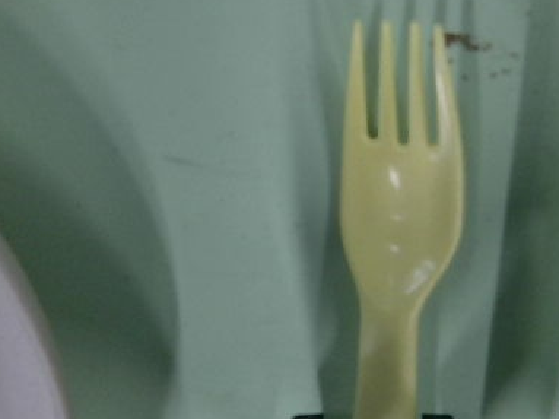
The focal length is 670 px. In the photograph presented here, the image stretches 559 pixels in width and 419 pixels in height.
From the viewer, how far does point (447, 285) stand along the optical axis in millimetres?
148

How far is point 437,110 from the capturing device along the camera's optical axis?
133 millimetres

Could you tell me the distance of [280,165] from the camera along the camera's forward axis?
0.141m

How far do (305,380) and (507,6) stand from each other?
0.093 meters

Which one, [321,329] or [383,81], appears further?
[321,329]

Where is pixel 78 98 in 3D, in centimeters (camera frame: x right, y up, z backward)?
(-4.0, 2.2, -13.9)

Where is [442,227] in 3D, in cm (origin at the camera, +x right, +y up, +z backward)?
(3.3, -0.4, -13.6)

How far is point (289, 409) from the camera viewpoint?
162 millimetres

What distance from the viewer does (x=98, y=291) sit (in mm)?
153

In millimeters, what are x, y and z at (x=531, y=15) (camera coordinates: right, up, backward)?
(48, 37, -126)

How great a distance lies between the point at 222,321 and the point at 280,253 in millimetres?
22

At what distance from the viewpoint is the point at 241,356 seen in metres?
0.157

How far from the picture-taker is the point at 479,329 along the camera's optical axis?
151 millimetres

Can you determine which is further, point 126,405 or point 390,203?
point 126,405

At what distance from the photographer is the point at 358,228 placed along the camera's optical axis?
0.451 feet

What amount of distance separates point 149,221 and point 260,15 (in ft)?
0.162

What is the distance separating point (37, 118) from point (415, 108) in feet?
0.250

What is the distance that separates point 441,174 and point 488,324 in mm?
41

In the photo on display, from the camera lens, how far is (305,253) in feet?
0.485

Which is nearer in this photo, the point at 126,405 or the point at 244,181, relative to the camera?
the point at 244,181
